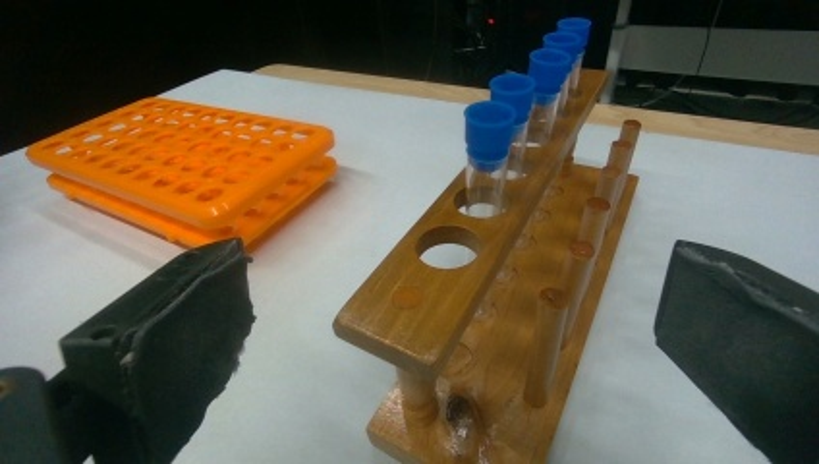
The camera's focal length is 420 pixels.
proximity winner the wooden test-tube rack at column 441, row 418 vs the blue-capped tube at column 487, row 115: blue-capped tube
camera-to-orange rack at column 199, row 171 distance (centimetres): 29
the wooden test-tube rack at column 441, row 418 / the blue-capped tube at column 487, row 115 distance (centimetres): 12
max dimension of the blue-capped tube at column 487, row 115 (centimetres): 4
